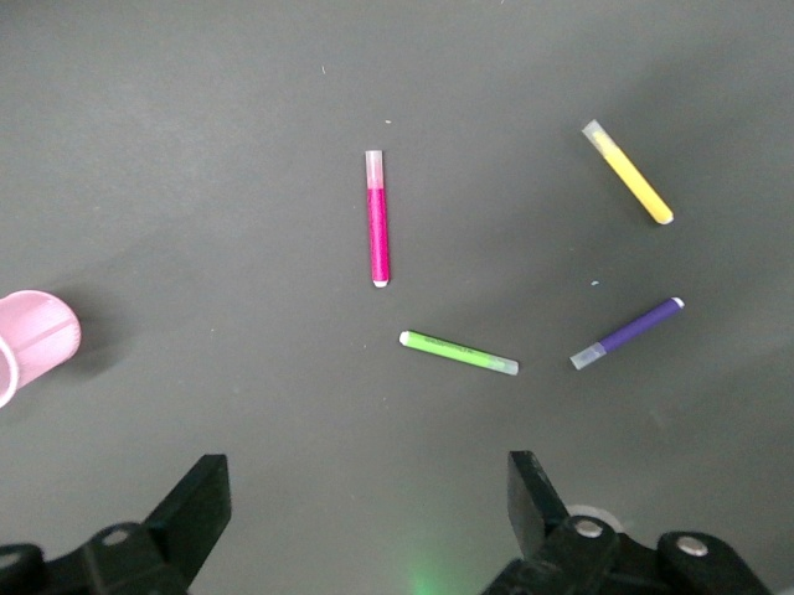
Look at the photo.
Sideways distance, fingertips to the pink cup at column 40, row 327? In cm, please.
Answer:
left: 32.3
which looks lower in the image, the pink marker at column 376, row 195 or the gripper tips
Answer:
the gripper tips
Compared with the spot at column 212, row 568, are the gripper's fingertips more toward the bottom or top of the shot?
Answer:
top
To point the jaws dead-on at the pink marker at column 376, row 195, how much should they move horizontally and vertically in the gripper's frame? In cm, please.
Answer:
left: 1.4 and up: 13.9
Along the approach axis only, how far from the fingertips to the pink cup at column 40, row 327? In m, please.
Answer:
0.277
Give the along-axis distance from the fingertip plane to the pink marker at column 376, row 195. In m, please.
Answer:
0.313
